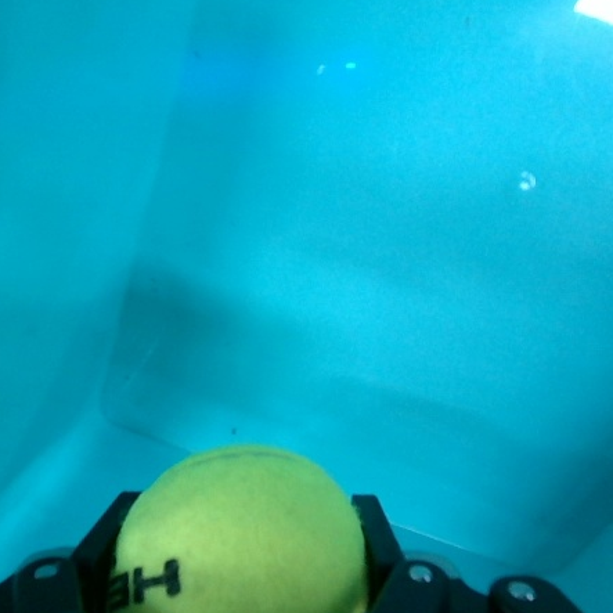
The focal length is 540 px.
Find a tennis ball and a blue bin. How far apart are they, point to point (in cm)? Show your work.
Tennis ball: pixel (238, 558), depth: about 11.4 cm
Blue bin: pixel (399, 238), depth: about 18.3 cm
Gap across the image: about 9.3 cm
Depth gap = 18.3 - 11.4 = 6.9 cm
Straight-line distance = sqrt(gap across the image^2 + depth gap^2) = sqrt(9.3^2 + 6.9^2) = 11.6 cm
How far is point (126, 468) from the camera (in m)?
0.220
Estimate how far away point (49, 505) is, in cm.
19.3
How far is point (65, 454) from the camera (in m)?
0.208
